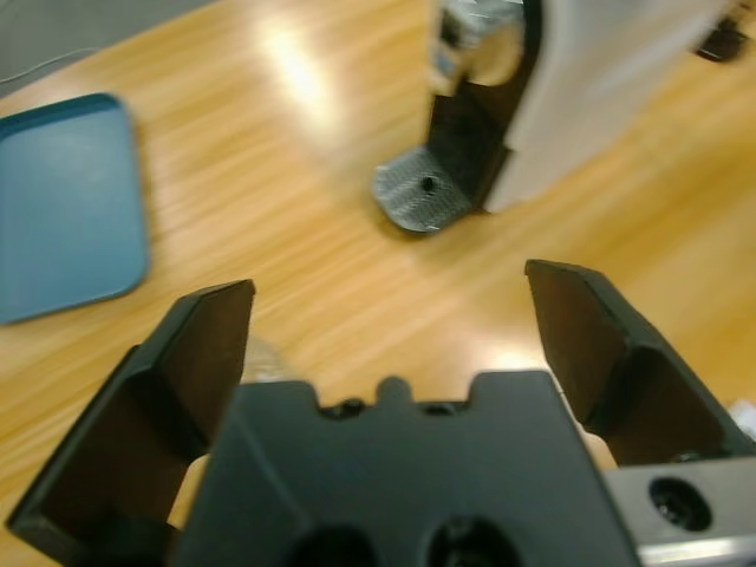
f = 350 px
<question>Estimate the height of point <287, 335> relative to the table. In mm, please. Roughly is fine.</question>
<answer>0 millimeters</answer>
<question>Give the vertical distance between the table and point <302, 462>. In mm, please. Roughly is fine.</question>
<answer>267 millimeters</answer>
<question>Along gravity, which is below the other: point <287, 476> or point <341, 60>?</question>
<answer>point <341, 60></answer>
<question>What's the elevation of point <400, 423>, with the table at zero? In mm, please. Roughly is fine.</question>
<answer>265 millimeters</answer>
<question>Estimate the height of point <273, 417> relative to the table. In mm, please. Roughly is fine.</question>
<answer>262 millimeters</answer>
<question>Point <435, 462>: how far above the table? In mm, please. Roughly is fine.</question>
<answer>269 millimeters</answer>
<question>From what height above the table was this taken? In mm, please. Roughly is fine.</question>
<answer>320 millimeters</answer>
